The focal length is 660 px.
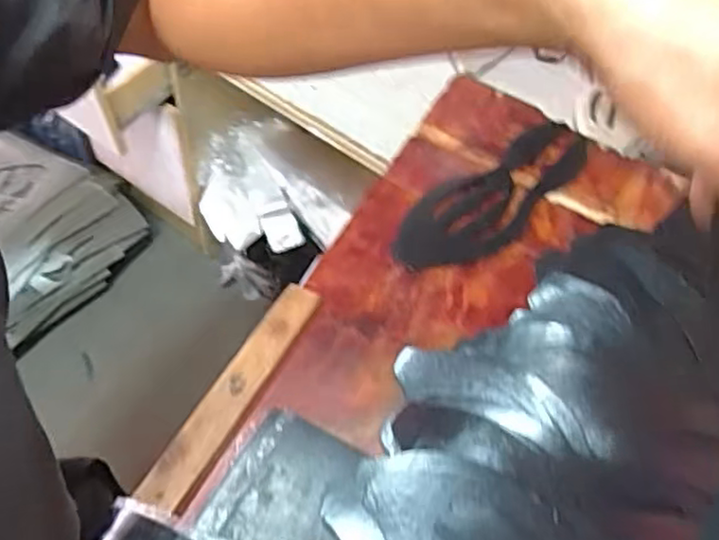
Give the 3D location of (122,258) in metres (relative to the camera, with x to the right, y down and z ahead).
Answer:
(-0.529, -0.027, 1.515)

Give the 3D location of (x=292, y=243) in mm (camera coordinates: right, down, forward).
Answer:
(-128, -50, 1288)

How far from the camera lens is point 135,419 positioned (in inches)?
57.13

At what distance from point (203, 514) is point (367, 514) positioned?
0.416 ft

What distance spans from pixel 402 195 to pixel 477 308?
0.149 meters

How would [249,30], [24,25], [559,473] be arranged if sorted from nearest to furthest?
[24,25] < [249,30] < [559,473]

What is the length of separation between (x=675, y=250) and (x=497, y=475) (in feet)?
1.021

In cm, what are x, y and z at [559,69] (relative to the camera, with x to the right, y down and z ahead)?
(30.5, -30.5, 99.2)

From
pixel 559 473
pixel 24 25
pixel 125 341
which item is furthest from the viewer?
pixel 125 341

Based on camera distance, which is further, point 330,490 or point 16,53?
point 330,490

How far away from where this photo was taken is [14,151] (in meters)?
1.487

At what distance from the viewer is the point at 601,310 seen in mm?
589

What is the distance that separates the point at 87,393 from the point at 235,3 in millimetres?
1339

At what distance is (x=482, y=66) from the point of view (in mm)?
994

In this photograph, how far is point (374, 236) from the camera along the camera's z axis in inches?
26.46

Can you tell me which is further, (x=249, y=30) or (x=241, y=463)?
(x=241, y=463)

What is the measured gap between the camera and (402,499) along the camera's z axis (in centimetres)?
49.9

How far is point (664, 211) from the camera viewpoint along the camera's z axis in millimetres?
702

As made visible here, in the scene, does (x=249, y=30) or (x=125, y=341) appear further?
(x=125, y=341)

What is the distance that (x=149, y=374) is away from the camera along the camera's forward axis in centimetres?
150.5

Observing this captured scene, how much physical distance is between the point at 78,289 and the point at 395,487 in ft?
3.783

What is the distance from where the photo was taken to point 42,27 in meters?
0.266
